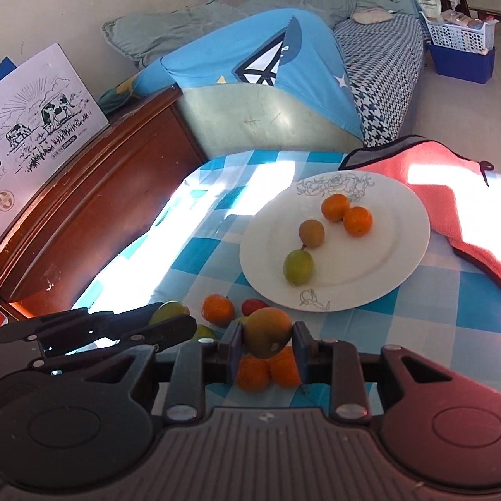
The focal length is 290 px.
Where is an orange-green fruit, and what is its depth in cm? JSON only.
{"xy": [268, 335], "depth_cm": 13.2}
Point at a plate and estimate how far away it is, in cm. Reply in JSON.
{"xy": [398, 248], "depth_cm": 25.1}
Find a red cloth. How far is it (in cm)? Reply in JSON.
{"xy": [464, 209], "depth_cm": 23.8}
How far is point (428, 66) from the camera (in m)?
1.300
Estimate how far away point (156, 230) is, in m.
0.466
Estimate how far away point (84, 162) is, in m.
0.340
